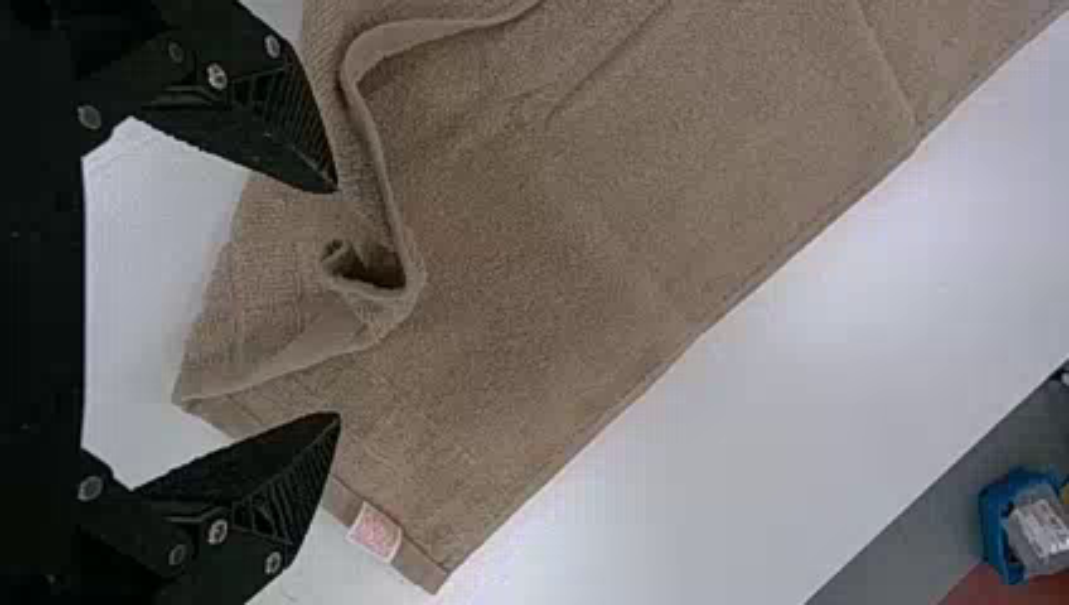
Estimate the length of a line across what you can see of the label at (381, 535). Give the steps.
Real span ≈ 2.8 cm
Opposite edges: (356, 520), (399, 546)
Span in pixels = √((399 − 356)² + (546 − 520)²) = 50 px
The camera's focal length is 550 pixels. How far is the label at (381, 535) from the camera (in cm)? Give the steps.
Depth = focal length × real span / span in pixels = 550 × 2.8 / 50 = 30.8 cm
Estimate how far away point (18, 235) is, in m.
0.095
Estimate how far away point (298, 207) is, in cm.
24.7
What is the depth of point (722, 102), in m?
0.299
